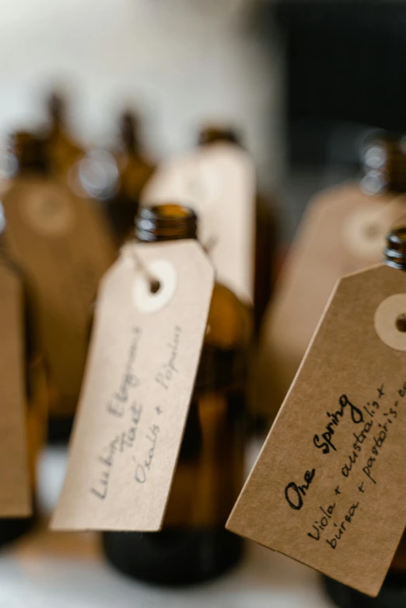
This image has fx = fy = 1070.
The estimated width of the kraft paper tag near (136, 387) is 3.1 centimetres.
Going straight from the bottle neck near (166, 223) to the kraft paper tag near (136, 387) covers 4.9 centimetres.
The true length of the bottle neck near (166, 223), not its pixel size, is 1.8 centimetres.
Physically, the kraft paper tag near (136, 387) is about 8.5 centimetres in length.
